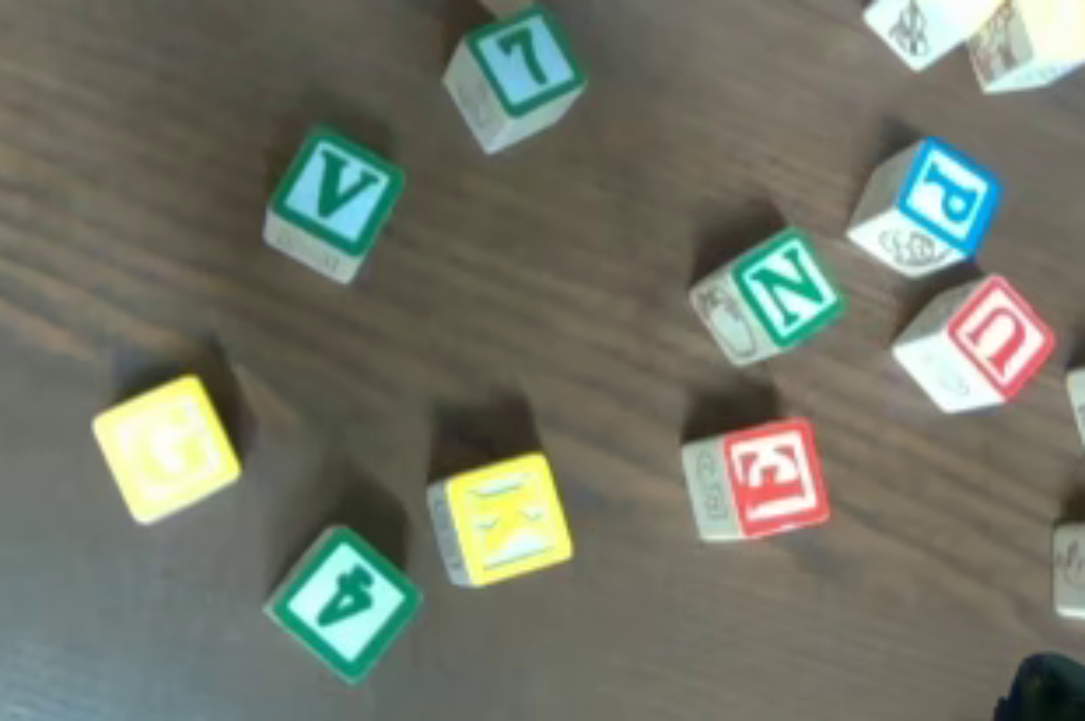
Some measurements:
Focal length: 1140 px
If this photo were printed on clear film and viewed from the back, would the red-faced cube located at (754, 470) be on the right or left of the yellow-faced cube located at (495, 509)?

left

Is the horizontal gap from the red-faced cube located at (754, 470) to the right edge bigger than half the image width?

no

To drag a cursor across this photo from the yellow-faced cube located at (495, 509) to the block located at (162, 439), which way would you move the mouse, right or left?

left

